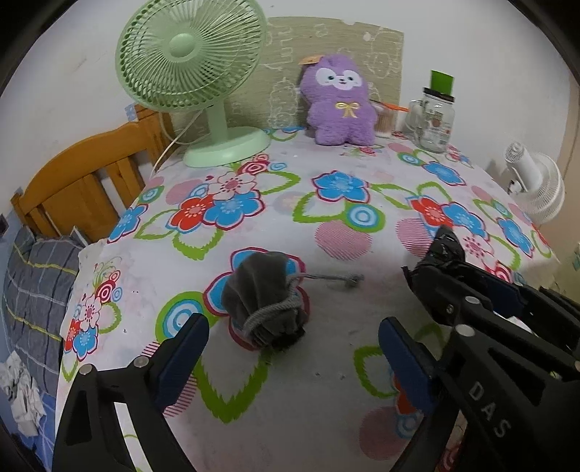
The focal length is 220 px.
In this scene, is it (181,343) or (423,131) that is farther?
(423,131)

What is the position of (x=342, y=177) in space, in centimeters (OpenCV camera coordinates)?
(6.9, -10.5, 29.0)

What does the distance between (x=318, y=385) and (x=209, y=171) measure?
33.3cm

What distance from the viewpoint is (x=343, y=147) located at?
1.210 feet

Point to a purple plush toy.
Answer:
(341,102)

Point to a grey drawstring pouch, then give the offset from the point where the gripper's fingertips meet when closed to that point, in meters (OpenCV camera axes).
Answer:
(266, 301), offset (-0.014, -0.008, -0.008)

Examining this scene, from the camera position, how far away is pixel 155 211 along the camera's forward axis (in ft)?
0.86

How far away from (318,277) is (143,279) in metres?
0.17

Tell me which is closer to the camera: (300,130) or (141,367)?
(141,367)

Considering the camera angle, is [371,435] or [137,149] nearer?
[371,435]

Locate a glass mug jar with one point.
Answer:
(435, 116)

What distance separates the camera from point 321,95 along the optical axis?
333 millimetres

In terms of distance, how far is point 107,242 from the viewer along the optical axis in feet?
0.74

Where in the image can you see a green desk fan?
(189, 65)

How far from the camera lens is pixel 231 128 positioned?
0.42 m

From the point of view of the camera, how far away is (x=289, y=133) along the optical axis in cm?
43.1

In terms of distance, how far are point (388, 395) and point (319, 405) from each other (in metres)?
0.05

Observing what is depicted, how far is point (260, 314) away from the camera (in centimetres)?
11.9

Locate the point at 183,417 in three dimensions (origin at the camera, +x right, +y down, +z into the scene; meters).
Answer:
(-0.073, 0.110, 0.107)

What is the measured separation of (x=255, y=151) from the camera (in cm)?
35.9

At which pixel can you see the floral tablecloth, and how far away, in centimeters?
(326,203), 24.9 centimeters

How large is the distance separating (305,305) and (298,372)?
52mm
